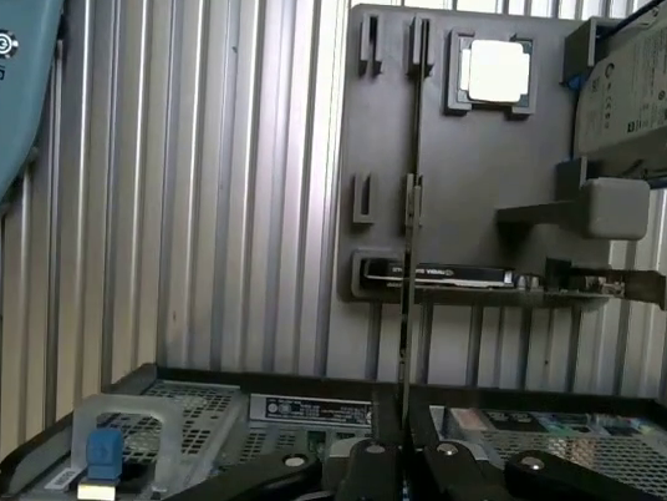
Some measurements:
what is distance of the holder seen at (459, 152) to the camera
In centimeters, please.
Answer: 35.7 cm
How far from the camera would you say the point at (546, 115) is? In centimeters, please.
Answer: 35.7 cm
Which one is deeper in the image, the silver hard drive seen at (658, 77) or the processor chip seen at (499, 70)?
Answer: the processor chip
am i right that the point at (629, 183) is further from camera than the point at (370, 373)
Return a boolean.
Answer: false
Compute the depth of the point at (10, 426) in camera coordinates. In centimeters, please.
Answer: 36.7 cm
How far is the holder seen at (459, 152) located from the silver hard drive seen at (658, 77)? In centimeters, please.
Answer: 13.0 cm
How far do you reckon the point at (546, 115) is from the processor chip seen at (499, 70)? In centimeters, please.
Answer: 5.1 cm
